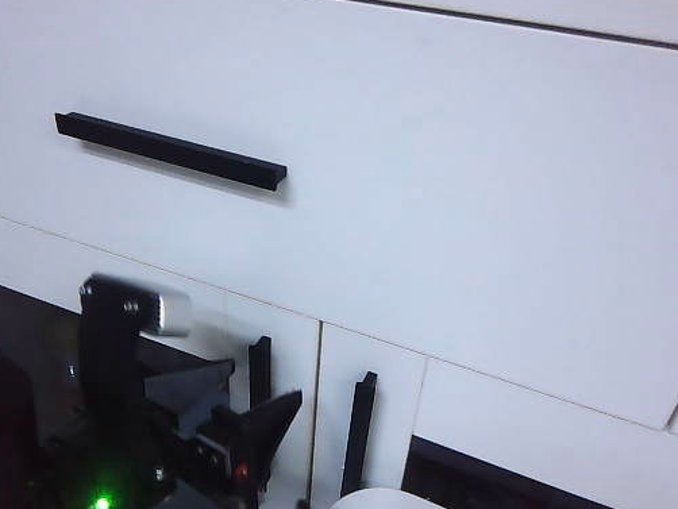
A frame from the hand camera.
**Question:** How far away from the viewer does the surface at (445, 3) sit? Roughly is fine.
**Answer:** The surface at (445, 3) sits 28 cm from the camera.

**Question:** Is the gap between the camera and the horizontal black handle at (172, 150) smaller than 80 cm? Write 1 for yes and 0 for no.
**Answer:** 1

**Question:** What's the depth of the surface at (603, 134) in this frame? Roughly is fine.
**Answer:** From the lens, the surface at (603, 134) is about 28 cm away.

